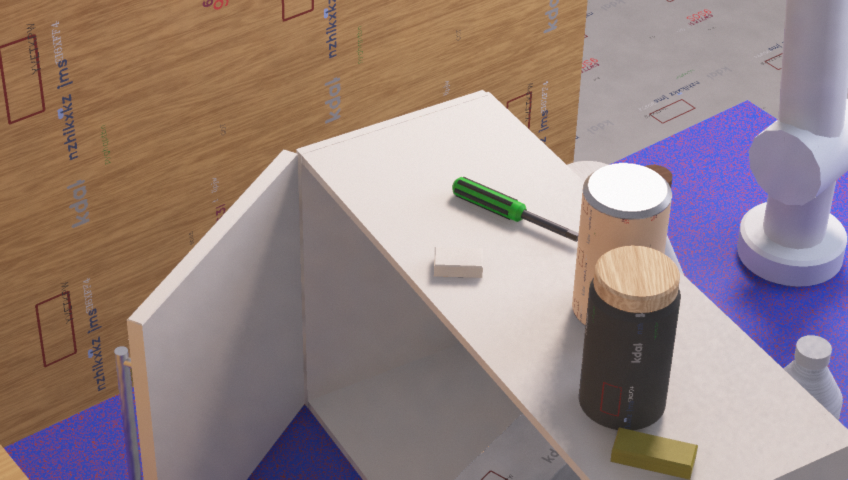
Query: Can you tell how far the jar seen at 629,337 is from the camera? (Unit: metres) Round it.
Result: 1.3 m
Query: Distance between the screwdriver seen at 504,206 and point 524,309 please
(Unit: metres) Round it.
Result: 0.1 m
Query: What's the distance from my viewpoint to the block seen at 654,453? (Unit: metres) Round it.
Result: 1.3 m
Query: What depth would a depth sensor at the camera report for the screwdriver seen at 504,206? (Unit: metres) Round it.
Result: 1.5 m
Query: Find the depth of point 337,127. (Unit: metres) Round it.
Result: 2.3 m
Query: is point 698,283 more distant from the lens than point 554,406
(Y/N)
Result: Y
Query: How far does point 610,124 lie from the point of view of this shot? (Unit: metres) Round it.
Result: 3.5 m
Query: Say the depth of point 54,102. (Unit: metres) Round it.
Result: 2.0 m
